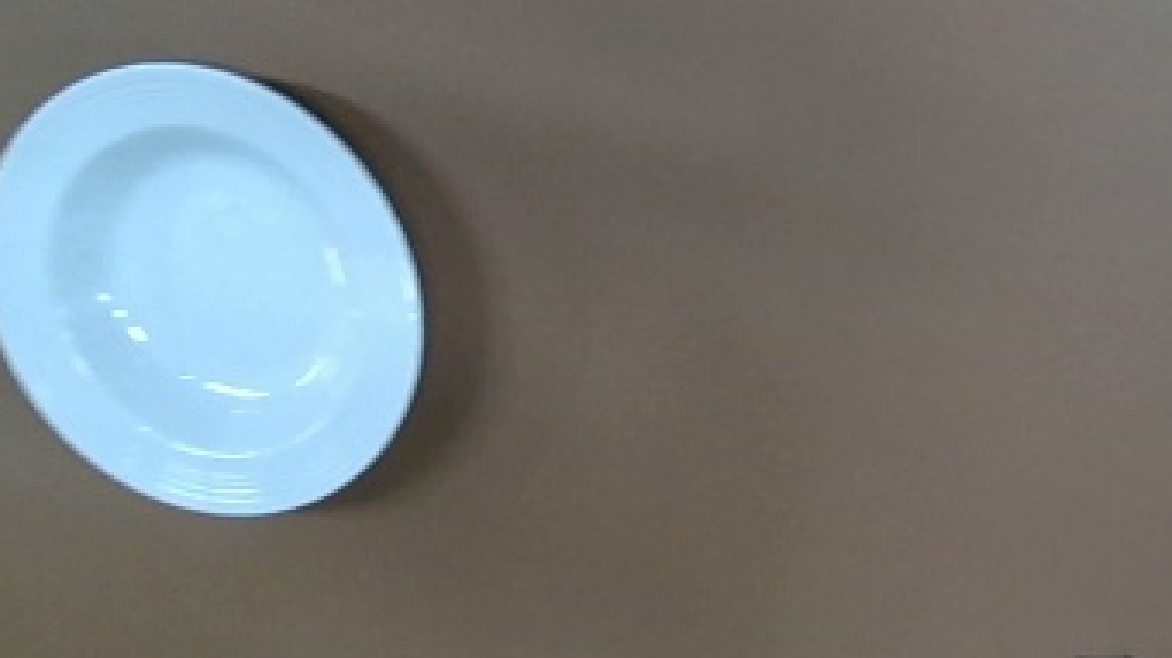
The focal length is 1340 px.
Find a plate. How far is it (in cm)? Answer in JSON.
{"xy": [201, 280], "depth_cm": 63.2}
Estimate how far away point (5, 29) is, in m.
0.631
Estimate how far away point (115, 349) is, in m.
0.641
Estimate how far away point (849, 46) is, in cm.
56.3
